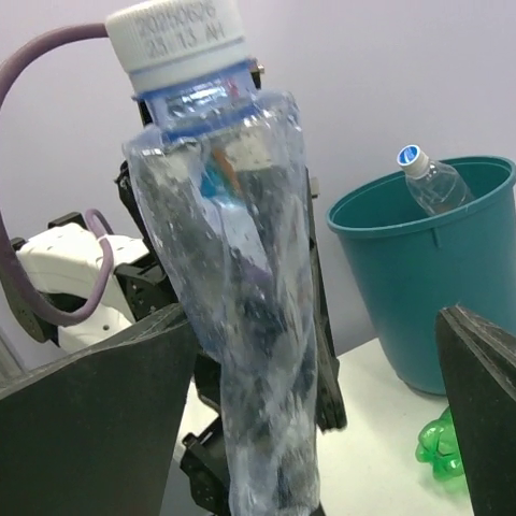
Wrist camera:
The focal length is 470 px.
[request] Down or up in the picture: which way must the round teal-blue plastic bin at (438, 262) go to end up at the white cap at (178, 40)?
[reply] up
[request] Is the round teal-blue plastic bin at (438, 262) to the right of the parallel jaws?
[reply] Yes.
[request] With respect to the image's vertical axis, is the round teal-blue plastic bin at (438, 262) displaced down or up from the green bottle?
[reply] up
[request] If the green bottle stays put, does the gripper need to shift left to align with it?
[reply] No.
